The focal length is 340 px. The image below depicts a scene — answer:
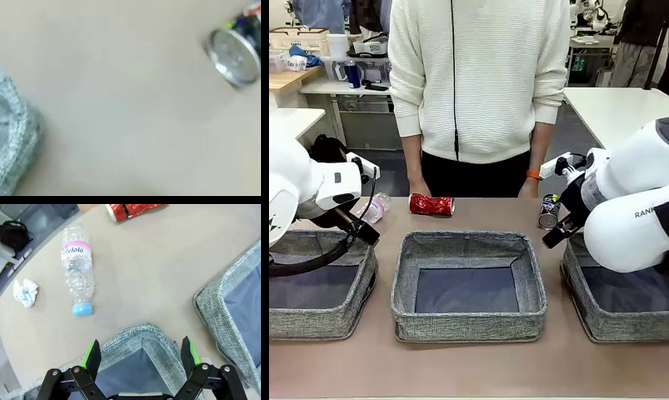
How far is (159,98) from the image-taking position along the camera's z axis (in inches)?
10.40

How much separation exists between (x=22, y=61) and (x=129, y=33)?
0.086 m

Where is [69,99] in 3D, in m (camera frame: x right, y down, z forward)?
(-0.045, 0.000, 0.252)

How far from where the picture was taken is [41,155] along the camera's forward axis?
0.239 meters

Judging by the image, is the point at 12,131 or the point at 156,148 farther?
the point at 156,148

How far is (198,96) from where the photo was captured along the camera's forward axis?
271 millimetres

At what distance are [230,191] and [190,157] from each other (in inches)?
1.71

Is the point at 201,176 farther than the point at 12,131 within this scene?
Yes

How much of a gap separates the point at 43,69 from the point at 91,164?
3.11 inches

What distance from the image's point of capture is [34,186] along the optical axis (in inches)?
9.17

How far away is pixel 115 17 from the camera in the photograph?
0.272m

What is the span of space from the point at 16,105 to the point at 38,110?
3.23 inches

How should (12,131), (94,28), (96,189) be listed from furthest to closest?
(94,28) → (96,189) → (12,131)

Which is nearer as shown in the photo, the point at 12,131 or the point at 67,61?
the point at 12,131

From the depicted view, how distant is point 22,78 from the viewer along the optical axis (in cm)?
24.8

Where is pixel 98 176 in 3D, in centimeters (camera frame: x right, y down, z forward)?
(-2.3, 5.6, 24.3)

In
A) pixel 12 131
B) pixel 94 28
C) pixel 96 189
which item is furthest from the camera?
pixel 94 28

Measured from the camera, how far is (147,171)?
250 millimetres

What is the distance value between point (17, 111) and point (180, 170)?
0.139 metres

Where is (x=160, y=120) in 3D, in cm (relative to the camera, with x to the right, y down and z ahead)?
(2.3, 1.7, 26.0)

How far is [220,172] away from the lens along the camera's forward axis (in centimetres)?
26.0

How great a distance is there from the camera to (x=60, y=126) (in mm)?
246
